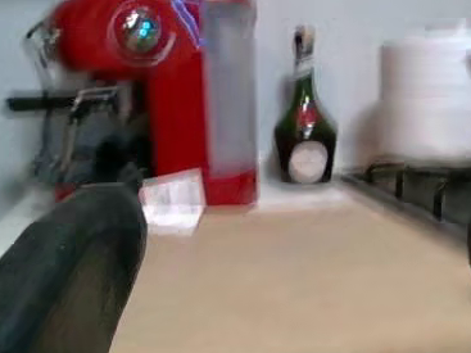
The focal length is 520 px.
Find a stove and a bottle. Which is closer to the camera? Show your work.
Stove: at (442, 197), depth ≈ 65.0 cm
Bottle: at (304, 130), depth ≈ 78.9 cm
Depths: 65.0 < 78.9
Closer to the camera: stove
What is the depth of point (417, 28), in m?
0.93
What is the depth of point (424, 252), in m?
0.49
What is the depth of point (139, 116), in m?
0.69
